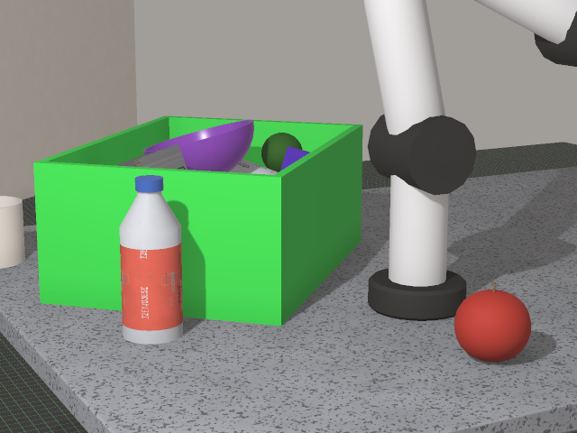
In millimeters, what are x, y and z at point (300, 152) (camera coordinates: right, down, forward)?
(16, -85, 1542)

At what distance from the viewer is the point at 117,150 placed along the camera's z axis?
1.545 m

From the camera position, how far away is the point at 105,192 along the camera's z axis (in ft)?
4.369

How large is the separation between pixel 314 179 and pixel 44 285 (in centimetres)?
34.5

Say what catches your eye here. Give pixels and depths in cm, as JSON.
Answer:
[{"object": "bowl", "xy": [213, 148], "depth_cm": 146.5}, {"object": "bottle", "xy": [151, 267], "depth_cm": 122.7}]

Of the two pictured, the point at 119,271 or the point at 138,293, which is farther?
the point at 119,271

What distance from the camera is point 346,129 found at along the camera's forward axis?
64.49 inches

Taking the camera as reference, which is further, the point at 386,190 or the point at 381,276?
the point at 386,190

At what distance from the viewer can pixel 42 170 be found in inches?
53.09

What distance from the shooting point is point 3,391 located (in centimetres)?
326.7

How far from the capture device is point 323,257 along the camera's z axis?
4.827ft

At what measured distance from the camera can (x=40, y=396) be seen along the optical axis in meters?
3.228

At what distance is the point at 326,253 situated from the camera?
1488mm

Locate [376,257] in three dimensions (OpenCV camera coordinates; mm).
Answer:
(120, 56, 1594)

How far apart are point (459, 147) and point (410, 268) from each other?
0.491ft

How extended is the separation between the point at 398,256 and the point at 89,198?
361mm

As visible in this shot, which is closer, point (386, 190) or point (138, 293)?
point (138, 293)

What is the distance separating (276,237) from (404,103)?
205mm
